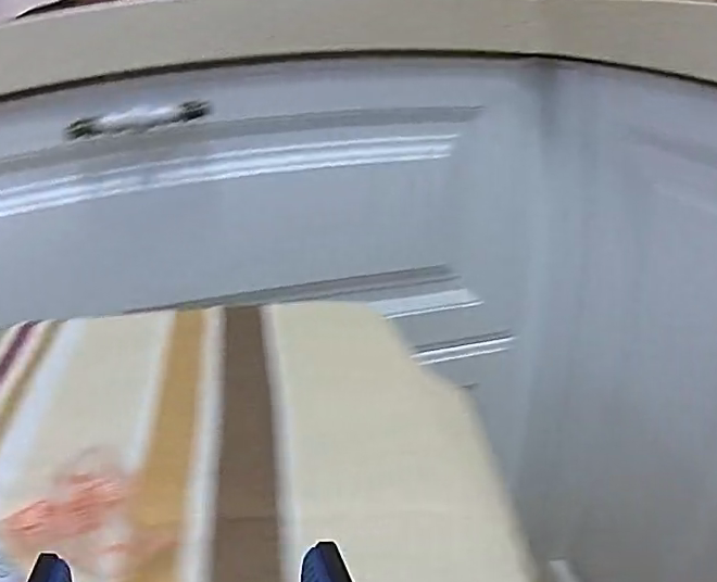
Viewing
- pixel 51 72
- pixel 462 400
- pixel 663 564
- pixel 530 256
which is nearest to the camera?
pixel 462 400

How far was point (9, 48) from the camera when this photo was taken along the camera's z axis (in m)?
0.46

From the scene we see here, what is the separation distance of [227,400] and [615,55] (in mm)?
461

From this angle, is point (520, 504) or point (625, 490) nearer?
point (625, 490)

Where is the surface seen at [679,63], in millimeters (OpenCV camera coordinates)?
(268, -189, 475)

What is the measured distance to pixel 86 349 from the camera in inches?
15.10

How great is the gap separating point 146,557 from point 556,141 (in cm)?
61.1

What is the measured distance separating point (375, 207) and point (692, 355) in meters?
0.33

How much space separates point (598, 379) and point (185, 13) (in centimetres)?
53.4

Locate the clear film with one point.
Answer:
(98, 517)

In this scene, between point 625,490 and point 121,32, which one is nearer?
point 121,32

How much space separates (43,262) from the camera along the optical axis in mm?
543

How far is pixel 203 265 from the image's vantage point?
60.2 cm

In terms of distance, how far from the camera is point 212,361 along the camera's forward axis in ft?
1.20

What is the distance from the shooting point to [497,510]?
258mm

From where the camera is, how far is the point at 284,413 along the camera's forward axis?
316 mm

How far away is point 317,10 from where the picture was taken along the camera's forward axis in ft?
1.78

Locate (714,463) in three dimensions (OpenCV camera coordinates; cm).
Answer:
(32.5, 13.1, 52.0)
